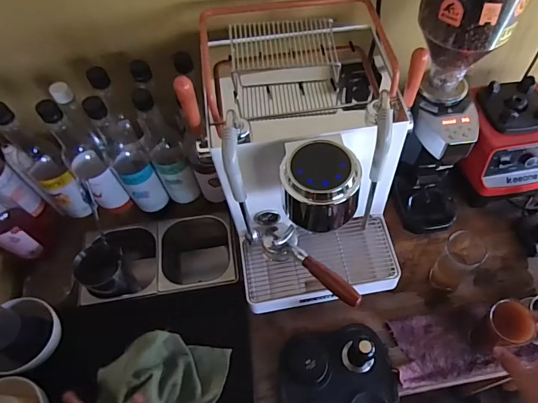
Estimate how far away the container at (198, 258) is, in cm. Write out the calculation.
Edge pixels: (159, 260), (234, 260)
Real size ≈ 16.7 cm
Size in the image = 234 - 159 = 75 px
Focal length ≈ 390 px
Depth = focal length × real size / size in the image = 390 × 16.7 / 75 = 86.8 cm
